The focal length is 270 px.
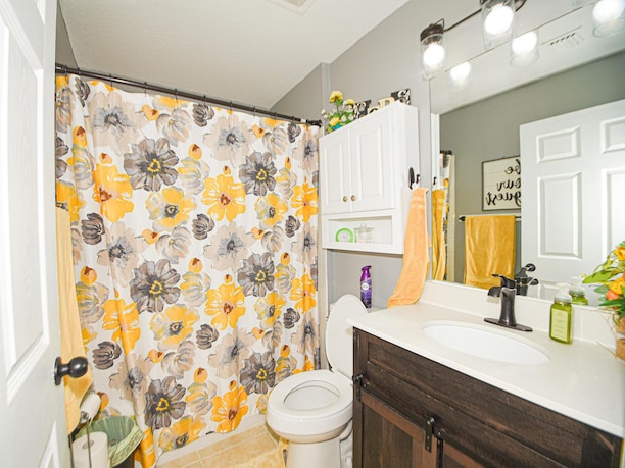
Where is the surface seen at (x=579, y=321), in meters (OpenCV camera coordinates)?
(0.92, 0.30, 0.96)

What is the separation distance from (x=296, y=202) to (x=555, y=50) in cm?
148

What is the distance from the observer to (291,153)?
1.98m

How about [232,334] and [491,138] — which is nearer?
[491,138]

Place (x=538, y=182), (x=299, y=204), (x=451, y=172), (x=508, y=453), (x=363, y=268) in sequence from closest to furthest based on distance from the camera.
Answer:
1. (x=508, y=453)
2. (x=538, y=182)
3. (x=451, y=172)
4. (x=363, y=268)
5. (x=299, y=204)

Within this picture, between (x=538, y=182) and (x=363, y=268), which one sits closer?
(x=538, y=182)

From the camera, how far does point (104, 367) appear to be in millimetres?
1440

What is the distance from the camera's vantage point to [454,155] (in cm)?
133

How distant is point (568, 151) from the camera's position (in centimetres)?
99

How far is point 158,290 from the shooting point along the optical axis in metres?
1.55

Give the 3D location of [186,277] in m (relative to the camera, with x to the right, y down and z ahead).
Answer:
(-0.76, 0.26, 1.62)

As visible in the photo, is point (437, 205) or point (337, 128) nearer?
point (437, 205)

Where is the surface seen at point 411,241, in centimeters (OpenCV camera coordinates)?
(48, 3, 135)

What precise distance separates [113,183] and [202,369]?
1.20 meters

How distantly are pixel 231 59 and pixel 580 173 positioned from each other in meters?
2.08

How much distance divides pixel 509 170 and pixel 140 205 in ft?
5.91

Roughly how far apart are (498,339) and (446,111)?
3.41 ft

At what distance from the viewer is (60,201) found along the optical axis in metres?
1.29

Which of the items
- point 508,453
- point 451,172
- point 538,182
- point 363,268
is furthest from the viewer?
point 363,268

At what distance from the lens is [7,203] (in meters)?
0.46

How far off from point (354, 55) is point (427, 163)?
95 cm

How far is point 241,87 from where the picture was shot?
2.33 metres

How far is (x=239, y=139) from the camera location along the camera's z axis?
5.82ft
